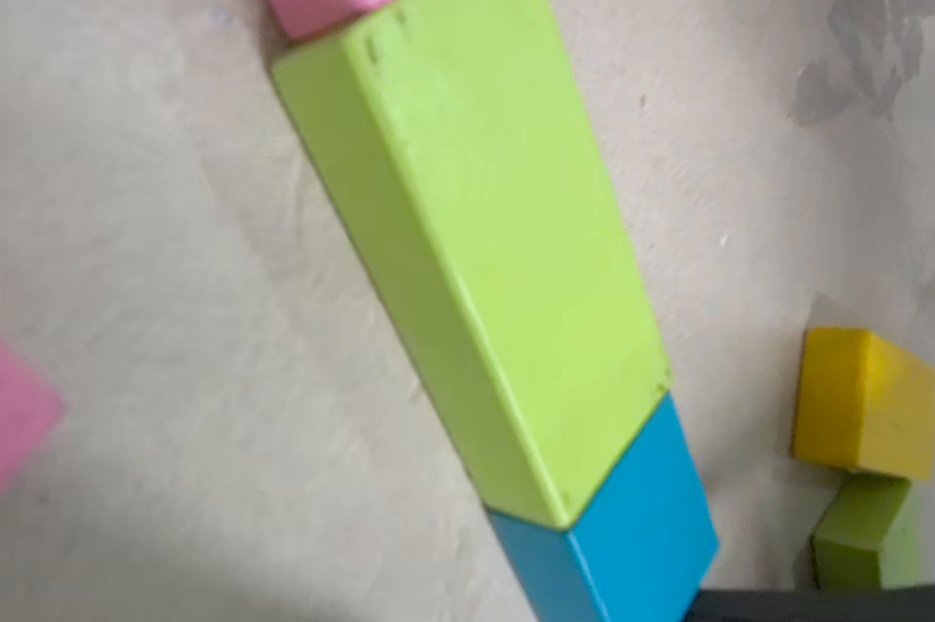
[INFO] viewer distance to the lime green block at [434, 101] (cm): 7.5
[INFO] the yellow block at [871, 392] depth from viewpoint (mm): 163
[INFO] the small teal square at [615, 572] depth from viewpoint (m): 0.099
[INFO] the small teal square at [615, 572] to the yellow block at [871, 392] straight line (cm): 9.6
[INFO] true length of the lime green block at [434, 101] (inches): 2.3
